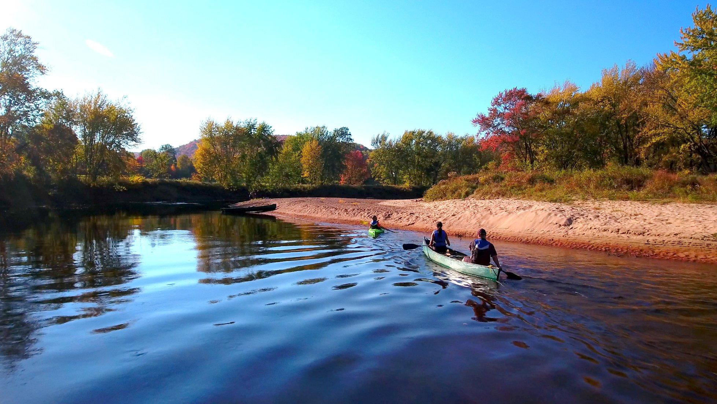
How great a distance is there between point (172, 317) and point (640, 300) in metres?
11.4

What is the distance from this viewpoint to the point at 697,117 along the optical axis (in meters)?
27.0

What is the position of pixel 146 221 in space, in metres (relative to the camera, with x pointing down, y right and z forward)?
(1.65, -18.27, 33.34)

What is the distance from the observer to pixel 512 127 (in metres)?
37.2

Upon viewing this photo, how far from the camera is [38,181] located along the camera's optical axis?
154 ft

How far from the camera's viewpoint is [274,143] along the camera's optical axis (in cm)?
7519

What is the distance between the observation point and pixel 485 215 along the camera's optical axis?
2431cm

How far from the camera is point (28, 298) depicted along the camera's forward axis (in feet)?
33.1

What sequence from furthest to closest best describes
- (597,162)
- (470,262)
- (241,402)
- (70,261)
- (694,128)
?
(597,162)
(694,128)
(70,261)
(470,262)
(241,402)

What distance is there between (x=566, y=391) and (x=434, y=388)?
1.92 m

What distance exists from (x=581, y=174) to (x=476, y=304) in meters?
22.5

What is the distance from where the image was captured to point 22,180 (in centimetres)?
4409

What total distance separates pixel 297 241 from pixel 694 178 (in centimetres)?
2280

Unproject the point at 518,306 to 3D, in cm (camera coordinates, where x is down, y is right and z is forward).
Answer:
(257, 393, 954)

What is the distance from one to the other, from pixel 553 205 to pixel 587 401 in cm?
2008

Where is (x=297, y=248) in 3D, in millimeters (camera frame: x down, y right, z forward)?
(2247, -2944, 18656)

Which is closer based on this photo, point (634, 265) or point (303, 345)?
point (303, 345)

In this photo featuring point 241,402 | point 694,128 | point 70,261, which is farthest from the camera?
point 694,128

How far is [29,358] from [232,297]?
4.33 m

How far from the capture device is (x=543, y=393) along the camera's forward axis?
18.2 feet

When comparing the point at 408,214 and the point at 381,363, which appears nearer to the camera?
the point at 381,363

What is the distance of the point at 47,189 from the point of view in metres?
49.1

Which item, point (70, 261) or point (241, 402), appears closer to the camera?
point (241, 402)
